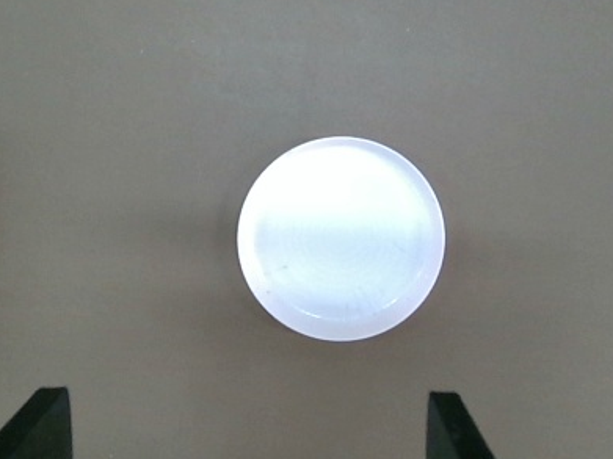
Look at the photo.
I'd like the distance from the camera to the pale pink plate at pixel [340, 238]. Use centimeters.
Around 55.5 centimeters.
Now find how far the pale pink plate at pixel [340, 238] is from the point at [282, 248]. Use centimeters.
It comes to 5.3 centimeters.
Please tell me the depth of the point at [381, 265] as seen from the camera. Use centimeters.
Close to 55.7 centimeters.
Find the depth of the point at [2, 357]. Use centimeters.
The point at [2, 357] sits about 58.7 centimeters away.
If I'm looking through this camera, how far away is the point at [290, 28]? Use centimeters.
That's 53.4 centimeters.
